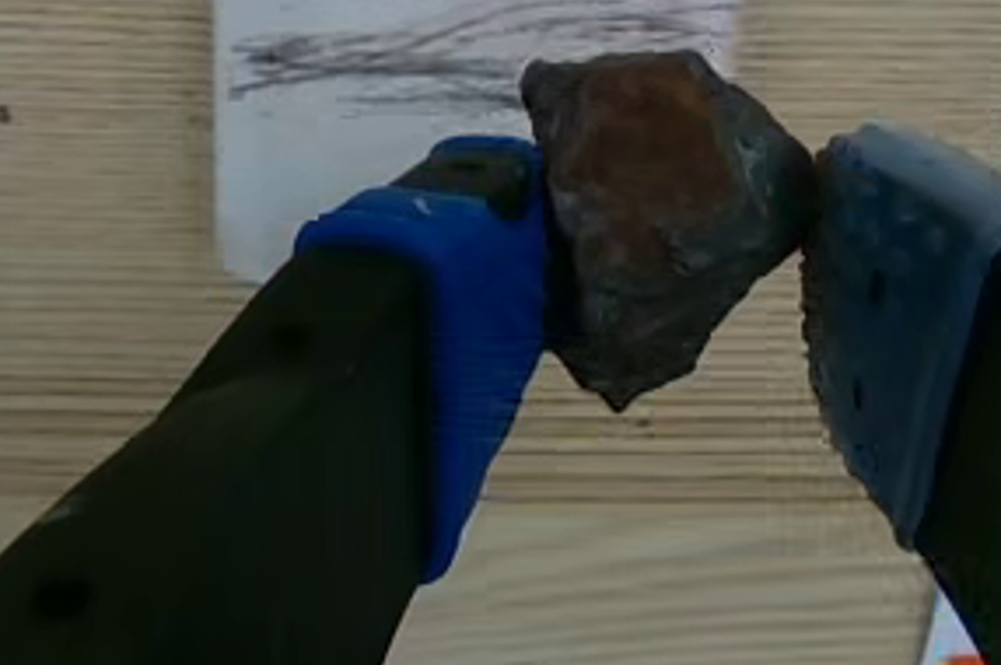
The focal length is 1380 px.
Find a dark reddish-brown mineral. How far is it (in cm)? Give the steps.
Pixel: (677, 183)
Opposite edges: (658, 55), (696, 357)
Apparent size = √((696 - 658)² + (357 - 55)²) = 304 px
Physical size ≈ 2.9 cm
Depth = focal length · physical size / apparent size = 1380 · 2.9 / 304 = 13.2 cm
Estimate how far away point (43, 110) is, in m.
0.179
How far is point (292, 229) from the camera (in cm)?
17.2
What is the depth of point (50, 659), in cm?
7.0
